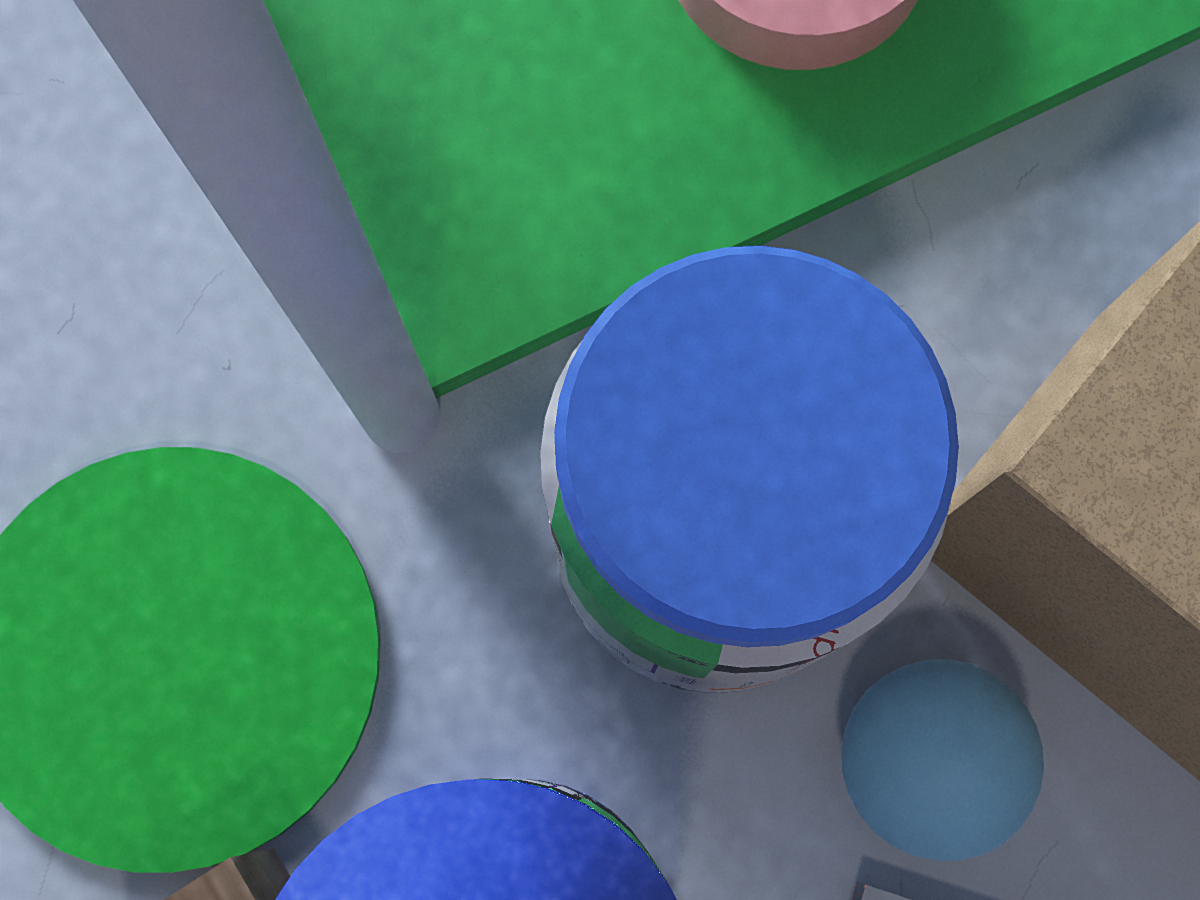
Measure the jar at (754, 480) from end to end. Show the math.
Physical span ≈ 7.5 cm
Edge pixels: (704, 252), (797, 670)
Apparent span = √((797 - 704)² + (670 - 252)²) = 428 px
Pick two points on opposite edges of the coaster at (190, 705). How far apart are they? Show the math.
Physical span ≈ 9.6 cm
Edge pixels: (190, 447), (190, 869)
Apparent span = 869 - 447 = 422 px
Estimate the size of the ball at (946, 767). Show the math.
Physical span ≈ 4.2 cm
Edge pixels: (897, 669), (988, 851)
Apparent span = √((988 - 897)² + (851 - 669)²) = 203 px
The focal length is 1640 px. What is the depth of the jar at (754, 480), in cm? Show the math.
Distance from the camera = focal length · physical span / apparent span = 1640 · 7.5 / 428 = 28.7 cm
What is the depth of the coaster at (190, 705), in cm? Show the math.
Distance from the camera = focal length · physical span / apparent span = 1640 · 9.6 / 422 = 37.3 cm
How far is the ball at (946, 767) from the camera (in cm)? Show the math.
Distance from the camera = focal length · physical span / apparent span = 1640 · 4.2 / 203 = 33.9 cm
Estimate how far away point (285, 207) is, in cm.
22.6
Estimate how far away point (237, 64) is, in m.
0.185
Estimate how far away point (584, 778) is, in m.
0.376
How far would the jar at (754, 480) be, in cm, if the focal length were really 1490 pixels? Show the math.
Distance from the camera = focal length · physical span / apparent span = 1490 · 7.5 / 428 = 26.1 cm
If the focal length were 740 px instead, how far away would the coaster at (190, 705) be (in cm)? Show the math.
Distance from the camera = focal length · physical span / apparent span = 740 · 9.6 / 422 = 16.8 cm
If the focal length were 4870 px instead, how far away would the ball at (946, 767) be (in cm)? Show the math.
Distance from the camera = focal length · physical span / apparent span = 4870 · 4.2 / 203 = 100.8 cm
